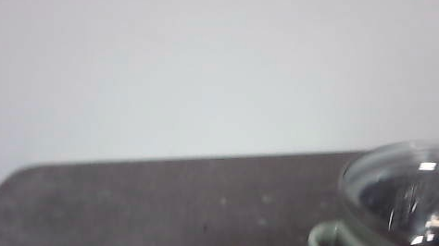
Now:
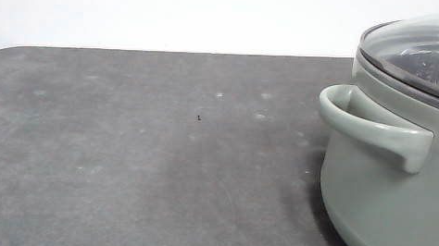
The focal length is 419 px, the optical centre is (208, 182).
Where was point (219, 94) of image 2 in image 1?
[223, 201]
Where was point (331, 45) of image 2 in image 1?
[324, 142]
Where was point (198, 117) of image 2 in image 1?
[204, 228]
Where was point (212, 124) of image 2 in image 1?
[218, 234]
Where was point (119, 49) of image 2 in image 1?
[129, 160]
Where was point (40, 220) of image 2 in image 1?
out of view
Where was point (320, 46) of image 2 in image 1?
[314, 144]
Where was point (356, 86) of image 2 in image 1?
[341, 221]
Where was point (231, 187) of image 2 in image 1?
out of view
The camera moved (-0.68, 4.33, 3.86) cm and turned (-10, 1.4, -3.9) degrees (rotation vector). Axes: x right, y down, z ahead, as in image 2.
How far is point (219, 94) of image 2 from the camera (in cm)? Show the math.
Match in image 1: (223, 201)
Lens distortion: small
With the camera's turn undone = (223, 201) rotated by (10, -1.4, 3.9) degrees = (214, 128)
Disparity in y = 128 - 94 = 34 px
Pixels from centre = 128 - 182 = -54 px
Depth = (focal length * move down - pixels from centre * move ahead) / disparity = (419 * 4.33 - (-54) * 3.86) / 34 = (1814.27 - (-208.44)) / 34 = 2022.71 / 34 = 59.5 cm
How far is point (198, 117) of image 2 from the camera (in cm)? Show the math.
Match in image 1: (204, 228)
Lens distortion: small
With the camera's turn undone = (204, 228) rotated by (10, -1.4, 3.9) degrees = (193, 154)
Disparity in y = 154 - 117 = 37 px
Pixels from centre = 154 - 182 = -28 px
Depth = (focal length * move down - pixels from centre * move ahead) / disparity = (419 * 4.33 - (-28) * 3.86) / 37 = (1814.27 - (-108.08)) / 37 = 1922.35 / 37 = 52.0 cm
